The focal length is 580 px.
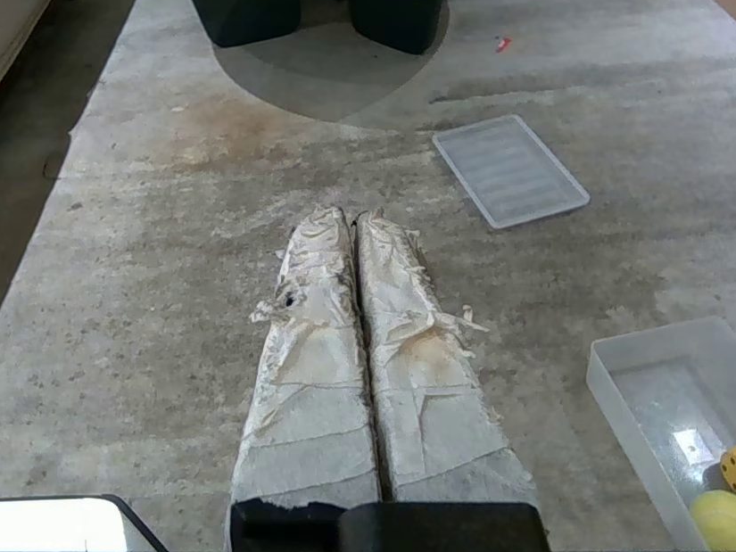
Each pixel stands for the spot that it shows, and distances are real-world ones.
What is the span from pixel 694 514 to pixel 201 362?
2.155 feet

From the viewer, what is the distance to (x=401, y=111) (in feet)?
4.081

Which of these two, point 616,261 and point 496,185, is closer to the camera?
point 616,261

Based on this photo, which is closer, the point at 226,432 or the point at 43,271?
the point at 226,432

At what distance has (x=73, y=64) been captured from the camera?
145.0 centimetres

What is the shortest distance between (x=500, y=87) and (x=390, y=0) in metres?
0.322

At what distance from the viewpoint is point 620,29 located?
1.417 m

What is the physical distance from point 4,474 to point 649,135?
125.4cm

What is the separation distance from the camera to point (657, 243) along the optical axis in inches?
38.88

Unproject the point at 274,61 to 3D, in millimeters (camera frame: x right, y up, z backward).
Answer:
(-237, 536, -1400)

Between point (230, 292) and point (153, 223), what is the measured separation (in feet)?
0.812

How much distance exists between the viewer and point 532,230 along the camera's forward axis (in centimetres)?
101.2

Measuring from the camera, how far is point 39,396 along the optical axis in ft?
2.740

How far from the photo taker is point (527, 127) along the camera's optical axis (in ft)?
3.891

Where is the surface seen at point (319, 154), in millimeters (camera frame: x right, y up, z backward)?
(-103, 248, -1164)

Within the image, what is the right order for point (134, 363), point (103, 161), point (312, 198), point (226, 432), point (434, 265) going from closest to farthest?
point (226, 432)
point (134, 363)
point (434, 265)
point (312, 198)
point (103, 161)

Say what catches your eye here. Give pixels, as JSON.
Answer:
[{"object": "clear box", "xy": [656, 396]}]

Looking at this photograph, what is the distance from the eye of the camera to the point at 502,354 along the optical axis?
0.862 metres
